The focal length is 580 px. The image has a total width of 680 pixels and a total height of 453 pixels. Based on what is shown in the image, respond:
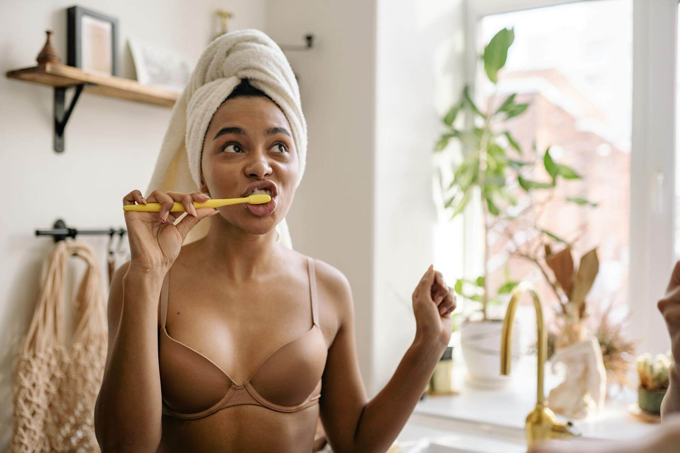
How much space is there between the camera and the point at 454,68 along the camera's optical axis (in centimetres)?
203

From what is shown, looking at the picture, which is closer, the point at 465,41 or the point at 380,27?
the point at 380,27

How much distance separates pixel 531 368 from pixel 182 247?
1397mm

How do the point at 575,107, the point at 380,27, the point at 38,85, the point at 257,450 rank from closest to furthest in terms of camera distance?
the point at 257,450 → the point at 38,85 → the point at 380,27 → the point at 575,107

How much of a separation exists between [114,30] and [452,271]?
4.28 feet

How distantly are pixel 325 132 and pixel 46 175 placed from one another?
776 millimetres

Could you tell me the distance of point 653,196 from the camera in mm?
1732

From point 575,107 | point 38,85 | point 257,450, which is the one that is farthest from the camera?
point 575,107

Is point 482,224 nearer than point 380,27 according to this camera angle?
No

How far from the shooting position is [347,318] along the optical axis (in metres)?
1.12

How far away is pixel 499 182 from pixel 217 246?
1121 millimetres

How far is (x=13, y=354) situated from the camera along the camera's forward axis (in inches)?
45.3

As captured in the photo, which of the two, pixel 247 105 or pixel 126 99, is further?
pixel 126 99

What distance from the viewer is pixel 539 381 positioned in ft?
4.40

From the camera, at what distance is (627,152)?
1.82 meters

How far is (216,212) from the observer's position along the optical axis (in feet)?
2.85

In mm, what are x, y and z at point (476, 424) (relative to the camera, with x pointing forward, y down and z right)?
(1541, 523, 362)

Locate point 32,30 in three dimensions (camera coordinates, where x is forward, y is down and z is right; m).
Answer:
(1.15, -0.39, -0.61)

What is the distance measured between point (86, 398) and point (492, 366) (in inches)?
45.5

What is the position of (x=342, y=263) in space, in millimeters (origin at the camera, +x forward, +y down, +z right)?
(1666, 105, 7)

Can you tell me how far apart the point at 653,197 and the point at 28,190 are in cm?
165

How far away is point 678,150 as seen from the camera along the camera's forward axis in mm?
1723

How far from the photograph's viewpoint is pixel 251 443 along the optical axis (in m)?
0.92
